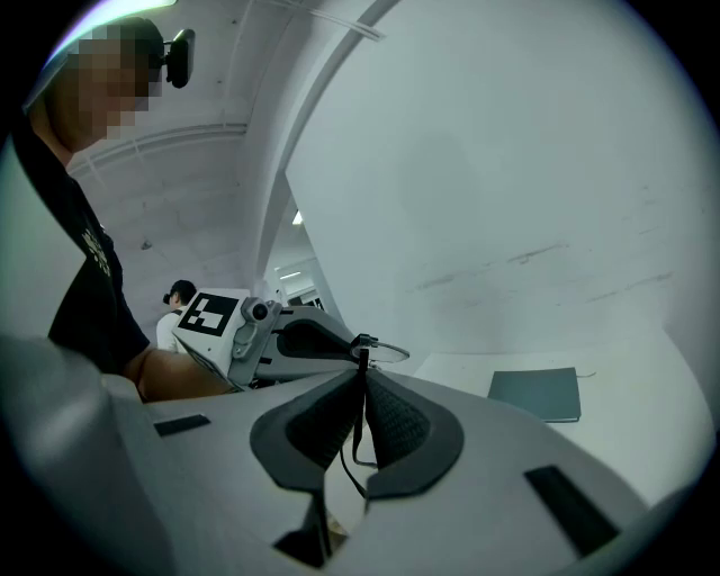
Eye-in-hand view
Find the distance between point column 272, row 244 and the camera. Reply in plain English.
Its depth is about 230.2 cm.
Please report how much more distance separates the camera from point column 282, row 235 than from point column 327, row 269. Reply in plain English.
Point column 282, row 235 is farther by 276.4 cm.
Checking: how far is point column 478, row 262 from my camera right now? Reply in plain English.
It's about 42.8 cm away.
